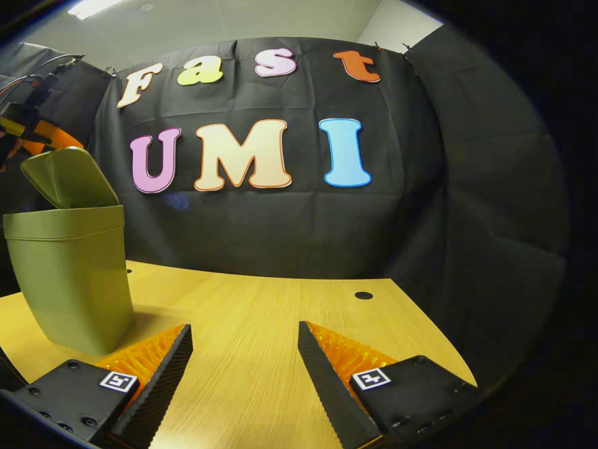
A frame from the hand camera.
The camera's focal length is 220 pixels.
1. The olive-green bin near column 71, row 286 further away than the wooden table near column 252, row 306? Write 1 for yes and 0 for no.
0
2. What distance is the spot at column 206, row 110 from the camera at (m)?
approx. 0.726 m
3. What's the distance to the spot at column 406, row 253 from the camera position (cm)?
approx. 74.9 cm
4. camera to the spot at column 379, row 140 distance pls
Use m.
approx. 0.720 m
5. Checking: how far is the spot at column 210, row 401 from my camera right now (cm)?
approx. 17.9 cm
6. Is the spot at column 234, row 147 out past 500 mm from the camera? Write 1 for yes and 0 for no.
1
